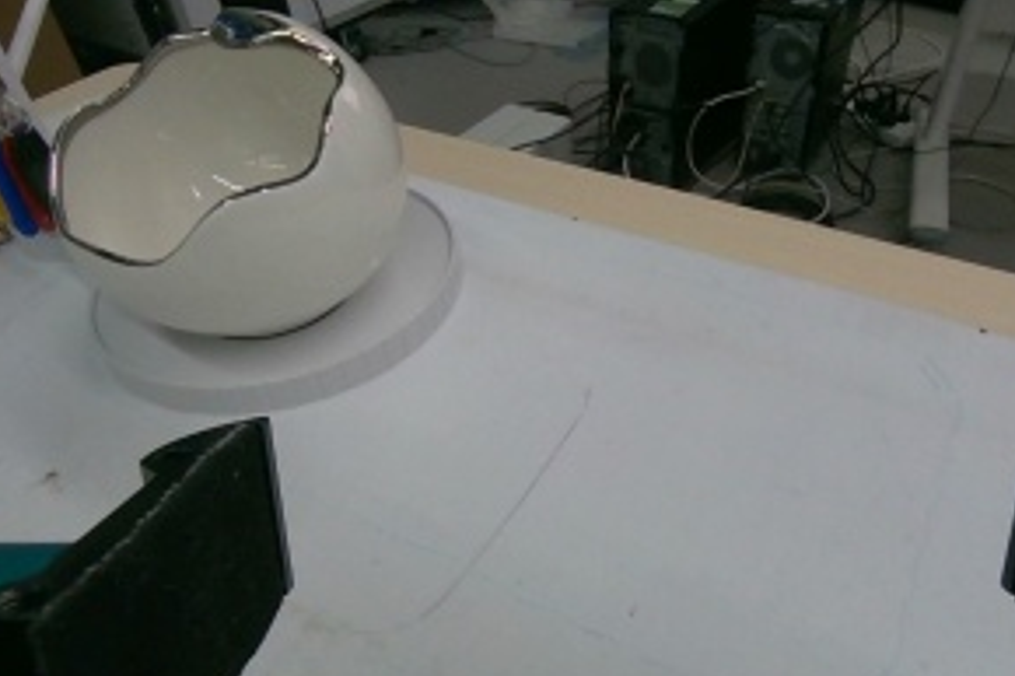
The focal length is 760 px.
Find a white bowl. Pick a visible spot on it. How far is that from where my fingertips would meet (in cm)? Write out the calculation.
Where the fingertips would meet: pixel (623, 460), depth ≈ 11.2 cm
White bowl: pixel (232, 166), depth ≈ 34.7 cm
Forward = object depth - fingertip depth = 34.7 - 11.2 = 23.5 cm
Right of the fingertips ≈ -16.0 cm
Down from the fingertips ≈ -12.1 cm
Total distance = √(forward² + right² + down²) = √(23.5² + (-16.0)² + (-12.1)²) = 30.9 cm
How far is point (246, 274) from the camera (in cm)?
27.0
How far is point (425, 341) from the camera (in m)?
0.336
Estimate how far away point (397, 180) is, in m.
0.305
